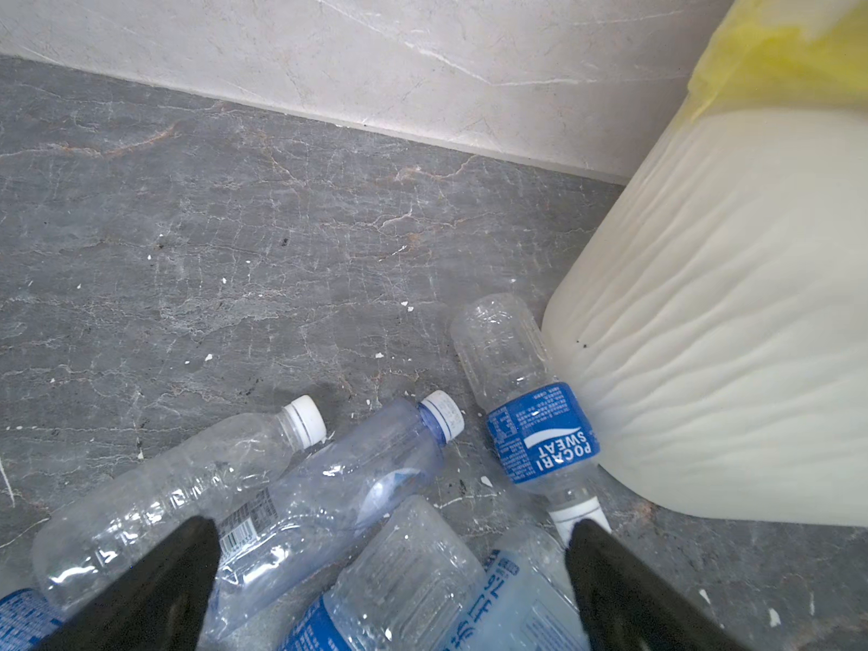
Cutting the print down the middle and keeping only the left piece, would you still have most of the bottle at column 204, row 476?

Yes.

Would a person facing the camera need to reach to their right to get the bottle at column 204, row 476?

Yes.

